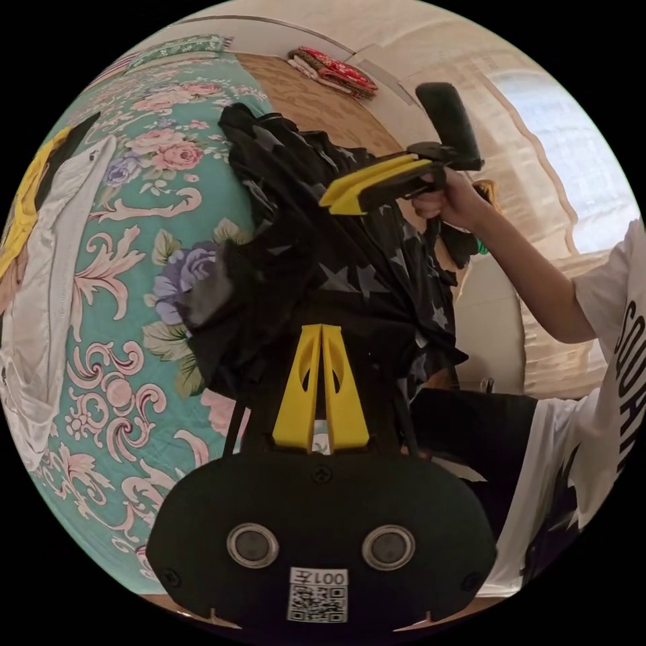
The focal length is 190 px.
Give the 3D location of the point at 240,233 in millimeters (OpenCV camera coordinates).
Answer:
(-110, -123, 215)

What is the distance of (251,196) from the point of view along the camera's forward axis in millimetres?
228

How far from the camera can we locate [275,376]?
86mm

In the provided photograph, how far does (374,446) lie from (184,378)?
19.0cm

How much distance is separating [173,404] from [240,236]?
0.212 m

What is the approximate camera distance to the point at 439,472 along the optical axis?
43 millimetres

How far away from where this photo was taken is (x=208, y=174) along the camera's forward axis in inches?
7.64

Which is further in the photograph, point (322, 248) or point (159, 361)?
point (322, 248)

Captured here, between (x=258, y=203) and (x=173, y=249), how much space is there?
0.426 ft

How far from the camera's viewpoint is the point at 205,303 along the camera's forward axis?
0.173 metres

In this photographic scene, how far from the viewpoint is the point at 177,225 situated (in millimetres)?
168

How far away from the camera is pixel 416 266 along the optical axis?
42.8 cm

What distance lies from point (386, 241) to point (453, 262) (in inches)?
24.32

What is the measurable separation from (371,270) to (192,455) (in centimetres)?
36.5

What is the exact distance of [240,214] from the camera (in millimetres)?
218

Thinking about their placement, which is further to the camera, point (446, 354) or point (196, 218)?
point (446, 354)

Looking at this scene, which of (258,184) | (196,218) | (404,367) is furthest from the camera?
(404,367)

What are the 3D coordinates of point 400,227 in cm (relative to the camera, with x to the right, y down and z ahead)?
(20.6, -27.4, 45.3)

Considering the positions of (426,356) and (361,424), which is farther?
(426,356)

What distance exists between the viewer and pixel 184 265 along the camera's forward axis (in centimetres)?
17.2

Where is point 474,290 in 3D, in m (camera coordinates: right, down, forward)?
(1.220, -0.309, 1.253)

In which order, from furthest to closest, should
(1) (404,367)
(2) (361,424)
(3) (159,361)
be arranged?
(1) (404,367) > (3) (159,361) > (2) (361,424)

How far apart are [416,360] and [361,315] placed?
142mm
